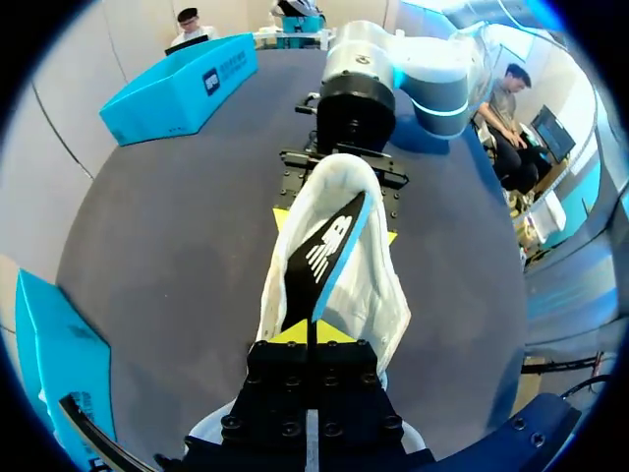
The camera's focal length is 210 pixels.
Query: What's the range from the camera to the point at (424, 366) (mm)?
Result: 179 mm
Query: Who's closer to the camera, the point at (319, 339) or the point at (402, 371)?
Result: the point at (319, 339)
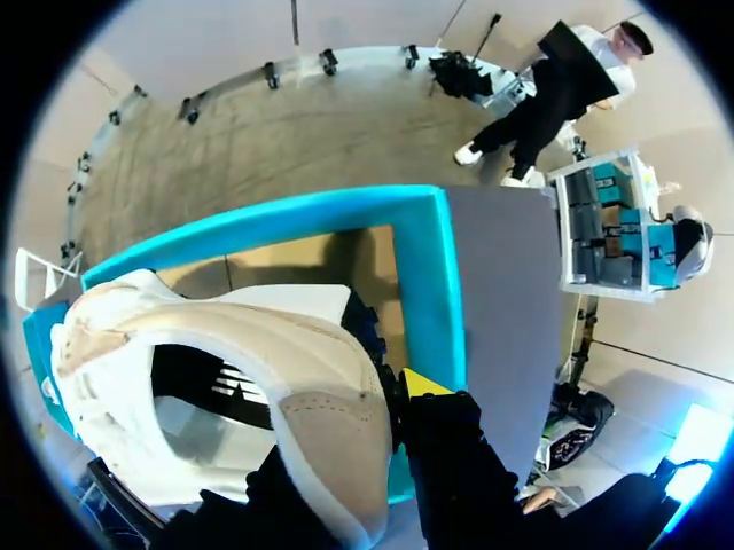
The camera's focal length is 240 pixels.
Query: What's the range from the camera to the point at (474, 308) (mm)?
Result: 330 mm
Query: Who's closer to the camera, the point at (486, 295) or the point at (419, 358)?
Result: the point at (419, 358)
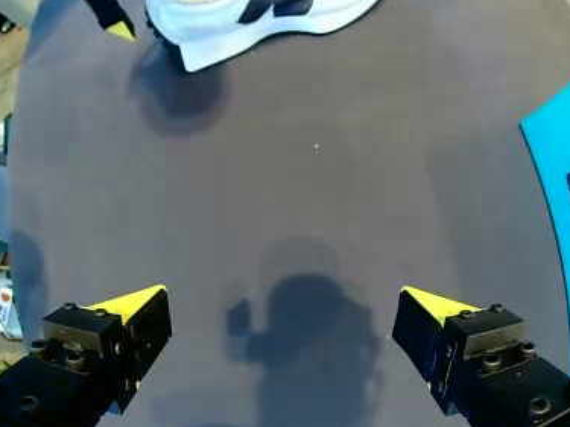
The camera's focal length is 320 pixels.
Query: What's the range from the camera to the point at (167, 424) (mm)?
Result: 262 mm
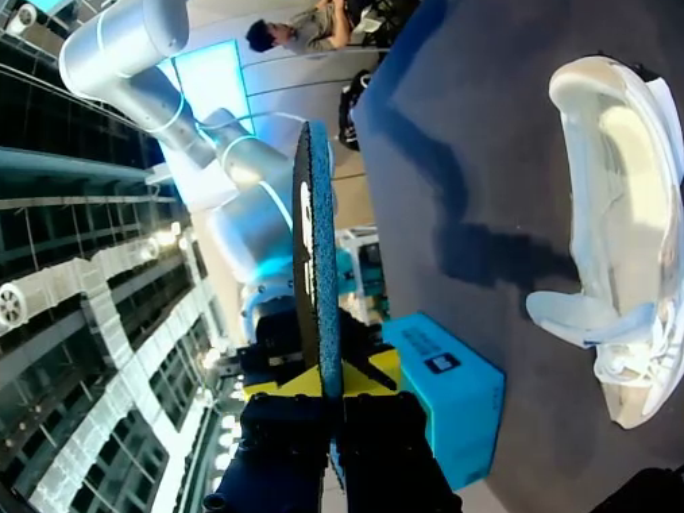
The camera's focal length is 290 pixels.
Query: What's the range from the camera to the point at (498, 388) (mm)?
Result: 388 mm
